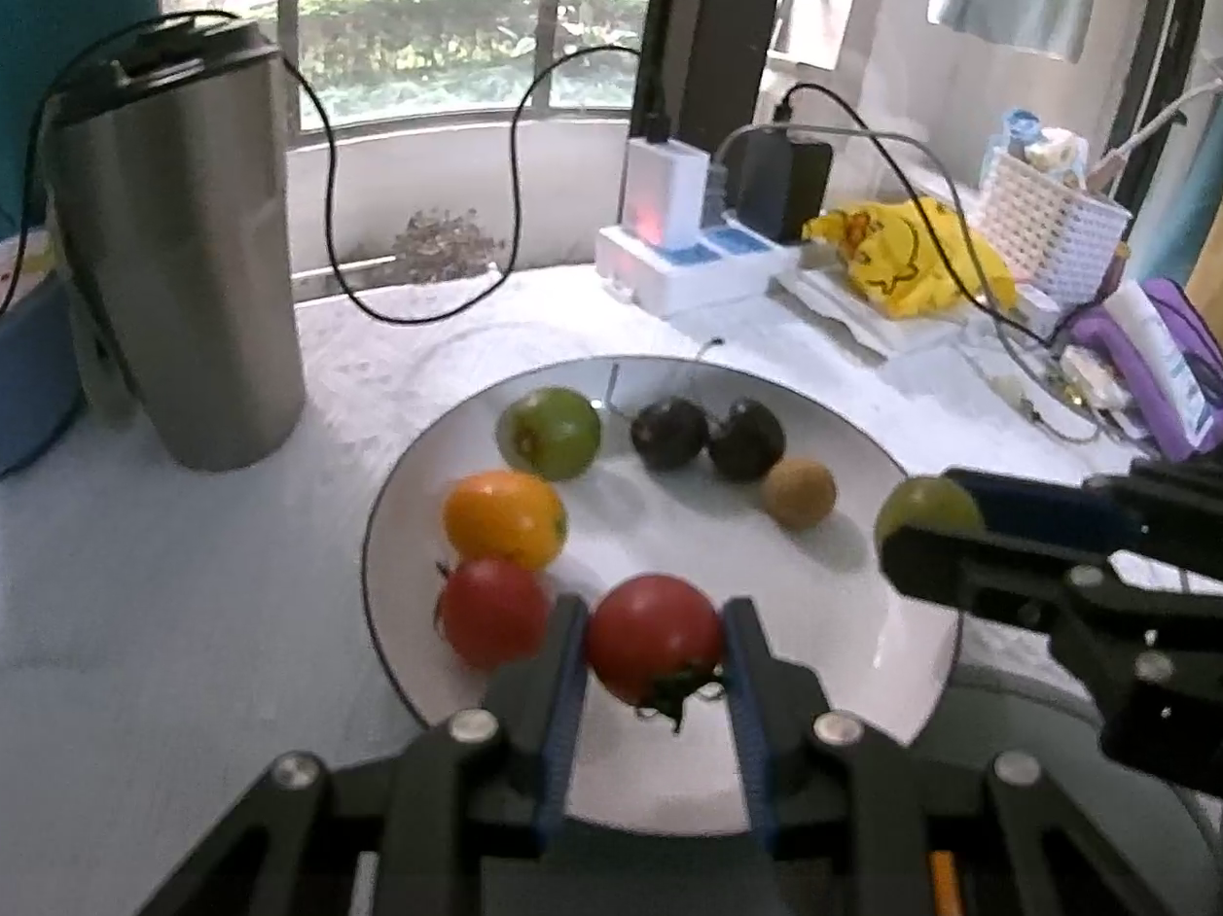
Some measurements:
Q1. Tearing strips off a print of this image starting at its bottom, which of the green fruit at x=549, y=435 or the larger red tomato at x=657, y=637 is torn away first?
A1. the larger red tomato

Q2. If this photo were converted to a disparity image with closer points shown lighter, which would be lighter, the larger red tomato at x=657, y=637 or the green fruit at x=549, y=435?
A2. the larger red tomato

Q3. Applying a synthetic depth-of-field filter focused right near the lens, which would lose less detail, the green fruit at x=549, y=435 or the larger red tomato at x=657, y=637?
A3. the larger red tomato

